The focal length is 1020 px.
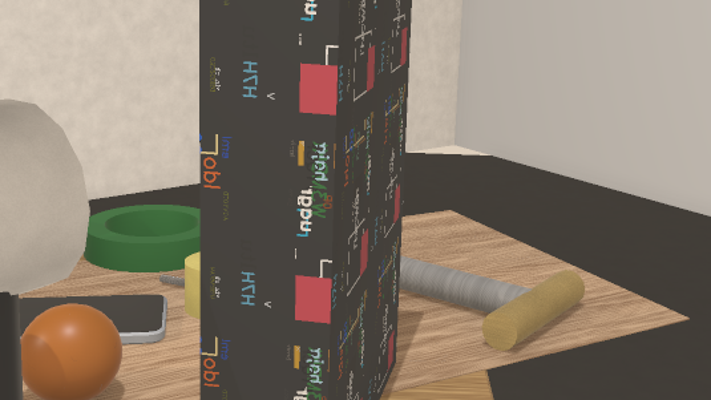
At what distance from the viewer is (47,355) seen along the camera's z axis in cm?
57.4

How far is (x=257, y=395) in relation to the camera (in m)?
0.478

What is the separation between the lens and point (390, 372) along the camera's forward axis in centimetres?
64.5

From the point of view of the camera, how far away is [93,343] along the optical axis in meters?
0.581

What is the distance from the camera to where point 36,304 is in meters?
0.726

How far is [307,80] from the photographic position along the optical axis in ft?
1.425

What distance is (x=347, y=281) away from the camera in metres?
0.490

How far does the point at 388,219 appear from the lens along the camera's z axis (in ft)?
1.935

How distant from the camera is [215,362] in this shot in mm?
478
